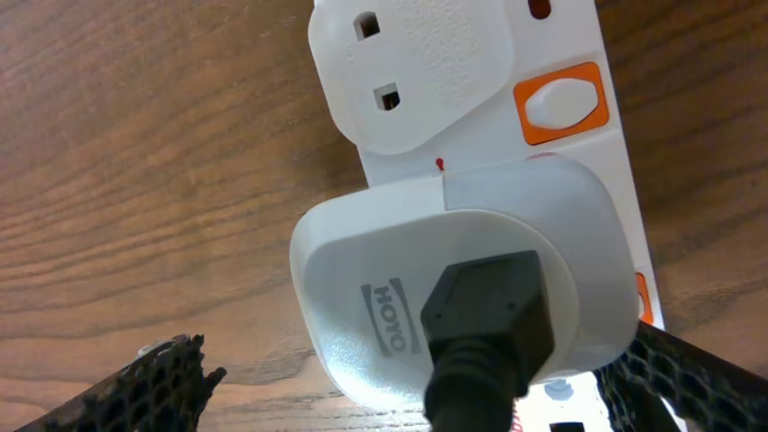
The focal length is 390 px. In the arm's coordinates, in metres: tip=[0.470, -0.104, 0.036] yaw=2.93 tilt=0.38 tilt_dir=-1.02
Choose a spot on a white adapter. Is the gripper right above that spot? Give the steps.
White adapter: pixel (359, 276)
Where the gripper would land: (379, 357)
Error right in the picture ≈ 0.000 m
Error up in the picture ≈ 0.025 m
Picture right, in the arm's axes = (cos(yaw), sin(yaw)) = (cos(2.93), sin(2.93)) = (-0.978, 0.210)
Picture up, in the arm's axes = (-sin(yaw), cos(yaw)) = (-0.210, -0.978)
Move = error right × picture right + error up × picture up = 0.000 × (-0.978, 0.210) + 0.025 × (-0.210, -0.978) = (-0.005, -0.024) m
New position = tip + move = (0.470, -0.104) + (-0.005, -0.024) = (0.465, -0.128) m
Length of the move = √((-0.005)² + (-0.024)²) = 0.025 m
Lined up (within 0.02 m)? 0.025 ≥ 0.02, so no
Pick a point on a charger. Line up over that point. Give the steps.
Charger: pixel (481, 318)
Where the gripper would land: (379, 357)
Error right in the picture ≈ 0.024 m
Error up in the picture ≈ 0.031 m
Picture right, in the arm's axes = (cos(yaw), sin(yaw)) = (cos(2.93), sin(2.93)) = (-0.978, 0.210)
Picture up, in the arm's axes = (-sin(yaw), cos(yaw)) = (-0.210, -0.978)
Move = error right × picture right + error up × picture up = 0.024 × (-0.978, 0.210) + 0.031 × (-0.210, -0.978) = (-0.030, -0.025) m
New position = tip + move = (0.470, -0.104) + (-0.030, -0.025) = (0.440, -0.129) m
Length of the move = √((-0.030)² + (-0.025)²) = 0.039 m
Already lined up (within 0.02 m)? 0.039 ≥ 0.02, so no
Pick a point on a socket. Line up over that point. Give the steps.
Socket: pixel (612, 168)
Where the gripper would land: (379, 357)
Error right in the picture ≈ 0.053 m
Error up in the picture ≈ 0.046 m
Picture right, in the arm's axes = (cos(yaw), sin(yaw)) = (cos(2.93), sin(2.93)) = (-0.978, 0.210)
Picture up, in the arm's axes = (-sin(yaw), cos(yaw)) = (-0.210, -0.978)
Move = error right × picture right + error up × picture up = 0.053 × (-0.978, 0.210) + 0.046 × (-0.210, -0.978) = (-0.061, -0.034) m
New position = tip + move = (0.470, -0.104) + (-0.061, -0.034) = (0.409, -0.138) m
Length of the move = √((-0.061)² + (-0.034)²) = 0.070 m
Already lined up (within 0.02 m)? 0.070 ≥ 0.02, so no
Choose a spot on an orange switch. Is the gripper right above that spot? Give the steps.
Orange switch: pixel (562, 102)
Where the gripper would land: (379, 357)
Error right in the picture ≈ 0.040 m
Error up in the picture ≈ 0.062 m
Picture right, in the arm's axes = (cos(yaw), sin(yaw)) = (cos(2.93), sin(2.93)) = (-0.978, 0.210)
Picture up, in the arm's axes = (-sin(yaw), cos(yaw)) = (-0.210, -0.978)
Move = error right × picture right + error up × picture up = 0.040 × (-0.978, 0.210) + 0.062 × (-0.210, -0.978) = (-0.052, -0.052) m
New position = tip + move = (0.470, -0.104) + (-0.052, -0.052) = (0.418, -0.156) m
Length of the move = √((-0.052)² + (-0.052)²) = 0.074 m
Lined up (within 0.02 m)? 0.074 ≥ 0.02, so no
